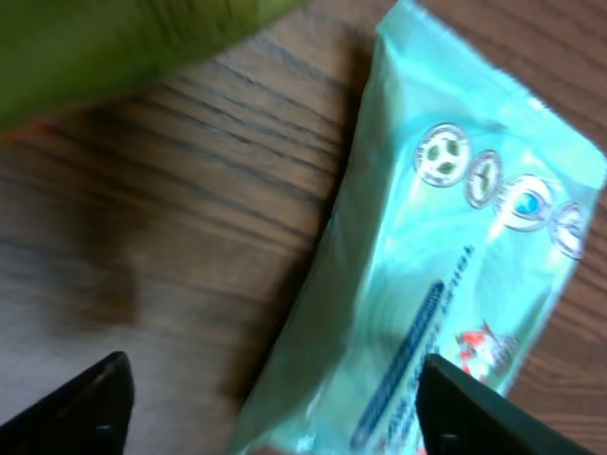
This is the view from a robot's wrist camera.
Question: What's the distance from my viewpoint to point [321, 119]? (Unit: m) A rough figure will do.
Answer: 0.11

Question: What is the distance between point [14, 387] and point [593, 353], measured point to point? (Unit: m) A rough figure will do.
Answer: 0.22

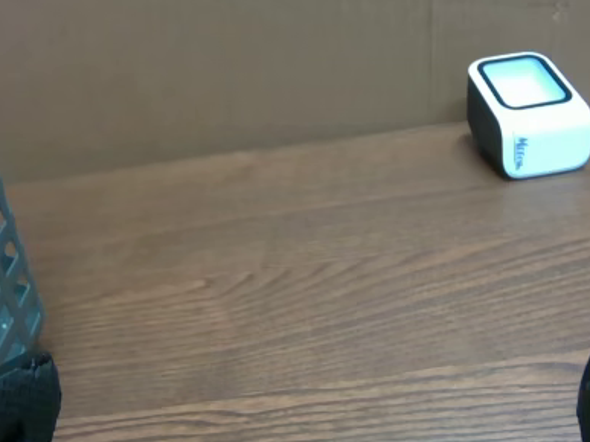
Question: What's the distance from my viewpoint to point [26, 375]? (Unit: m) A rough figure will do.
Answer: 0.09

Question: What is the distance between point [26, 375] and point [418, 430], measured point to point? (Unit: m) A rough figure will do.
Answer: 0.23

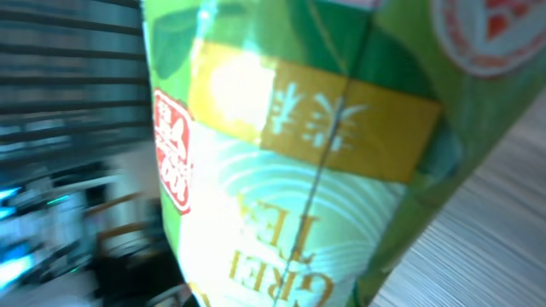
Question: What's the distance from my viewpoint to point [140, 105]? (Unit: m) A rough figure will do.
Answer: 0.45

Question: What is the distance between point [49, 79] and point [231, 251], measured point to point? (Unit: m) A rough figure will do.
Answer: 0.42

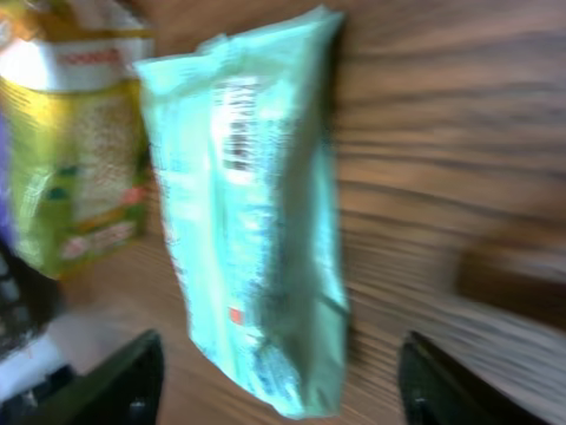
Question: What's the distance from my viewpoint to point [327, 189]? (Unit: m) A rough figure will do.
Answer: 0.12

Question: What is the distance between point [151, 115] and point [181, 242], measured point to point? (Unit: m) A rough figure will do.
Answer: 0.05

